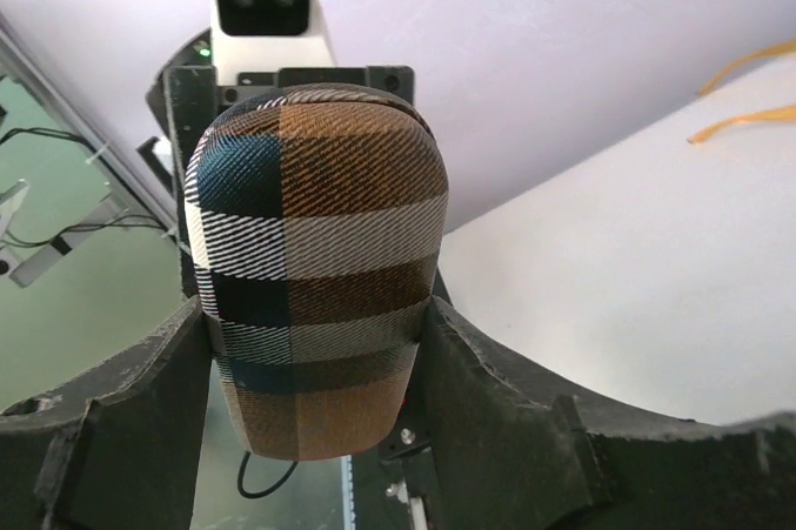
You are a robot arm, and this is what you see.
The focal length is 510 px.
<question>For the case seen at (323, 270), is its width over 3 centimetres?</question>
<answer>yes</answer>
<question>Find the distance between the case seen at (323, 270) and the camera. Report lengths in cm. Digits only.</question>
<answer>11.2</answer>
